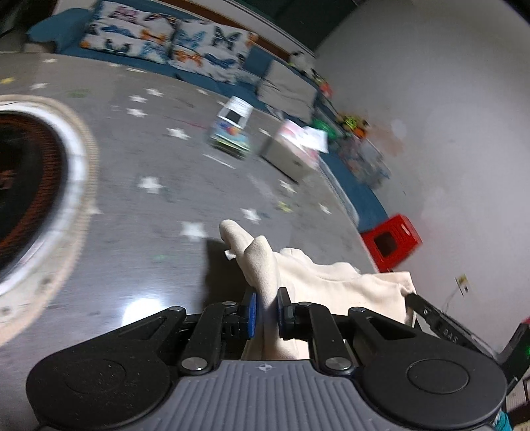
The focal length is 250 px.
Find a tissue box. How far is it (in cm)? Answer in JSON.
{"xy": [286, 152], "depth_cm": 40.0}
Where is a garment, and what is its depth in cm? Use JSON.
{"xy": [335, 286], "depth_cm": 23.5}
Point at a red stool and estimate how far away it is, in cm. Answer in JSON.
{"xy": [391, 243], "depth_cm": 161.9}
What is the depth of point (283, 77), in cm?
188.4
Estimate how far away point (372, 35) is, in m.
1.94
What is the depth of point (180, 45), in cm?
127.8
